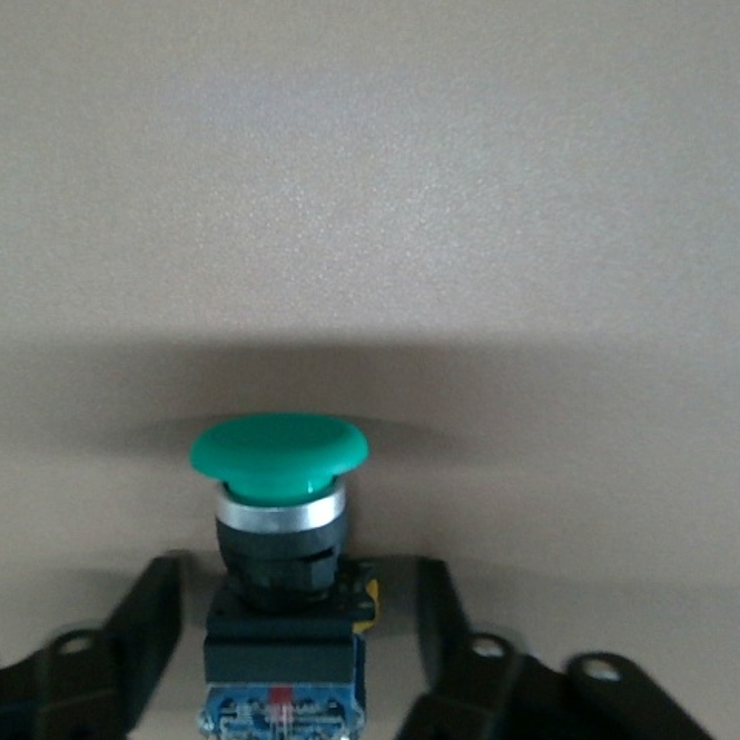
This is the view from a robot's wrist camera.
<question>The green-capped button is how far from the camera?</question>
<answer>12.5 cm</answer>
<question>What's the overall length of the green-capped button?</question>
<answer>3.7 cm</answer>
